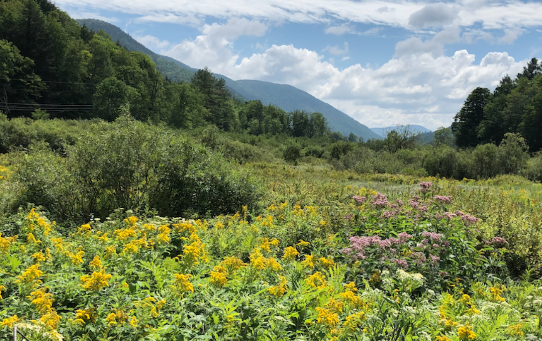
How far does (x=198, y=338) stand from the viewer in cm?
280

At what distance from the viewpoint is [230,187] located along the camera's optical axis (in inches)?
430

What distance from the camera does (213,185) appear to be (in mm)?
10907

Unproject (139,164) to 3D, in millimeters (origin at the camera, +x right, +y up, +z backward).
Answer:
(-3344, 201, -10389)

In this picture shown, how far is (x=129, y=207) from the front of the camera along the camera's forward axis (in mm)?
10189

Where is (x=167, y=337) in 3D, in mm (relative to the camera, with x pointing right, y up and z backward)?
(-691, -1130, -2823)

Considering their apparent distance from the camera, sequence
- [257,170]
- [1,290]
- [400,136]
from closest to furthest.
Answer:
[1,290], [257,170], [400,136]

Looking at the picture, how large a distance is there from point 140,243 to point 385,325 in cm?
294

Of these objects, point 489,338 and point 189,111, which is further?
point 189,111

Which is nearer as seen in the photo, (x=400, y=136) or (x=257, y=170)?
(x=257, y=170)

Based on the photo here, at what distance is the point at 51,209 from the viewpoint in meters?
9.73

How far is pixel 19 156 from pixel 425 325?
11.5 metres

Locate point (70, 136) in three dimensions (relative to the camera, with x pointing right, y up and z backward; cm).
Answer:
(-1338, 242, -2737)

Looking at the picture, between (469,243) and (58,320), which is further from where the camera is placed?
(469,243)

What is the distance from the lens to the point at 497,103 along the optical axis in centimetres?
7172

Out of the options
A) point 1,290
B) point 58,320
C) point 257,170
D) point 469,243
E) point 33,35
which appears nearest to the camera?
point 58,320

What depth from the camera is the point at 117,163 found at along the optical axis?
396 inches

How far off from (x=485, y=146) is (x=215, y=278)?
110 feet

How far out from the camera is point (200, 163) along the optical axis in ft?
36.2

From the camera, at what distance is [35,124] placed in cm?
2949

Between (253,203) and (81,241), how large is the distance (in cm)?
569

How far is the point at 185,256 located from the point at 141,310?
57.3 inches

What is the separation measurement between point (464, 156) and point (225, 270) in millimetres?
31636
